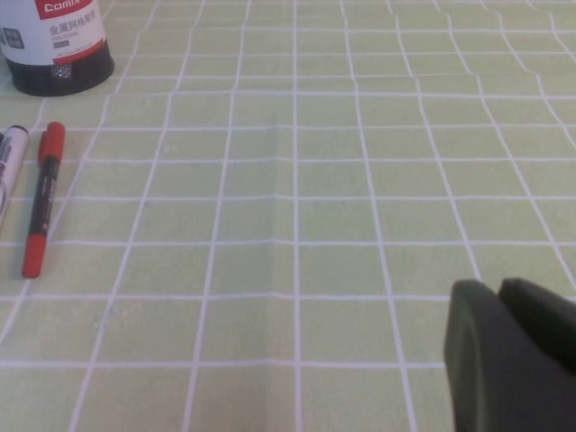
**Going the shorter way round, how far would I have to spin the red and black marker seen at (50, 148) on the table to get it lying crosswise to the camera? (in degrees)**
79

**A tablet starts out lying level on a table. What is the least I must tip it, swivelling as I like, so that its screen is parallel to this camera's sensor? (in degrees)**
48

